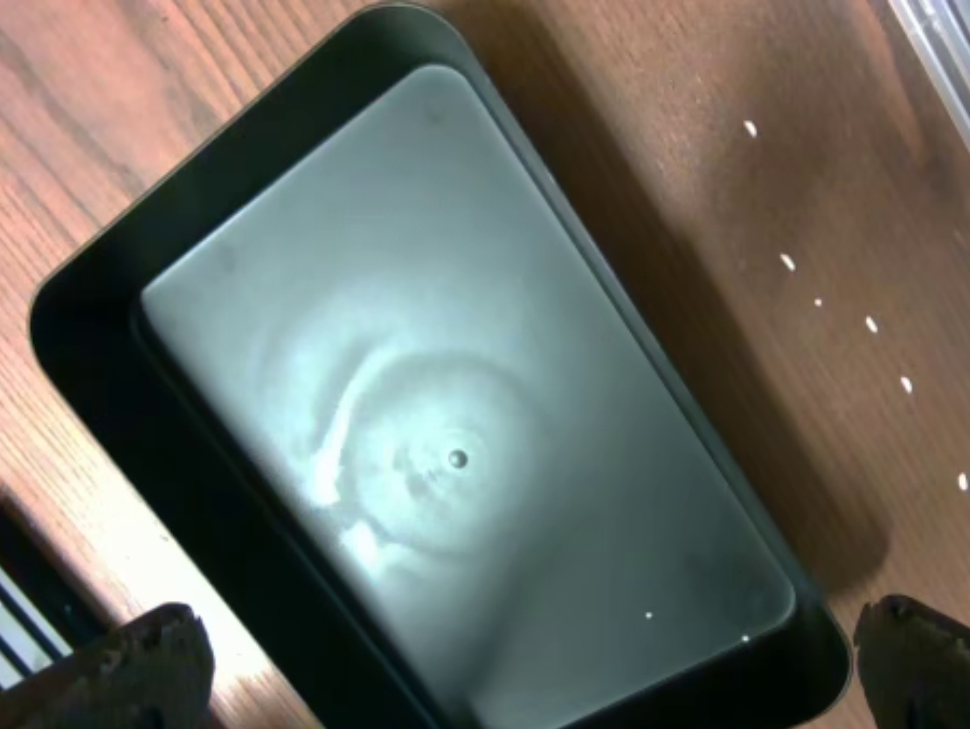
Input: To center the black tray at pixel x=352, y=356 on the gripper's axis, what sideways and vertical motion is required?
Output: You'd move 67 millimetres to the left and 35 millimetres down.
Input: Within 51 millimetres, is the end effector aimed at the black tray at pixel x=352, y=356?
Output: no
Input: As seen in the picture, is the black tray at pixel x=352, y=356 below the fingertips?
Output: No.
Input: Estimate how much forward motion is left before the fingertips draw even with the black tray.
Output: 178 millimetres along the approach axis.
